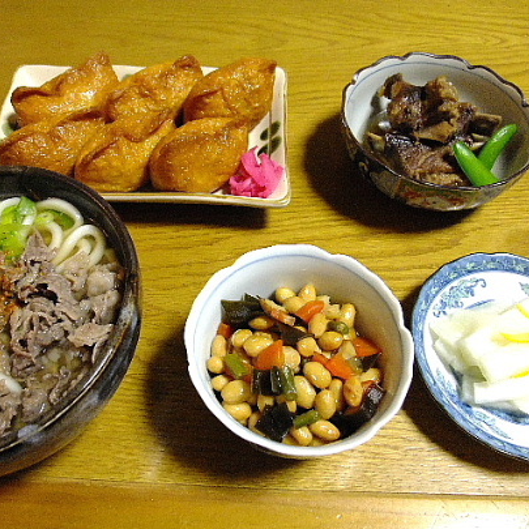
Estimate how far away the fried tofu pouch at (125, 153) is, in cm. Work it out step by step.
Edges: (74, 176), (173, 119)
Physical size ≈ 8.0 cm
Size in the image = √((173 − 74)² + (176 − 119)²) = 114 px
Focal length ≈ 560 px
Distance = focal length × physical size ÷ size in the image = 560 × 8.0 ÷ 114 = 39.3 cm
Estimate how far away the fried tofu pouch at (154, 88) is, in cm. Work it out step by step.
Edges: (105, 106), (202, 76)
Physical size ≈ 7.8 cm
Size in the image = √((202 − 105)² + (106 − 76)²) = 102 px
Distance = focal length × physical size ÷ size in the image = 560 × 7.8 ÷ 102 = 42.8 cm
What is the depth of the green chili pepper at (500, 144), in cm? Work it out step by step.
Edges: (515, 124), (485, 166)
Physical size ≈ 3.7 cm
Size in the image = √((515 − 485)² + (166 − 124)²) = 52 px
Distance = focal length × physical size ÷ size in the image = 560 × 3.7 ÷ 52 = 39.8 cm
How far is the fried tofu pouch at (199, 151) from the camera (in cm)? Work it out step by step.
Edges: (153, 151), (246, 151)
Physical size ≈ 6.5 cm
Size in the image = 246 − 153 = 93 px
Distance = focal length × physical size ÷ size in the image = 560 × 6.5 ÷ 93 = 39.1 cm
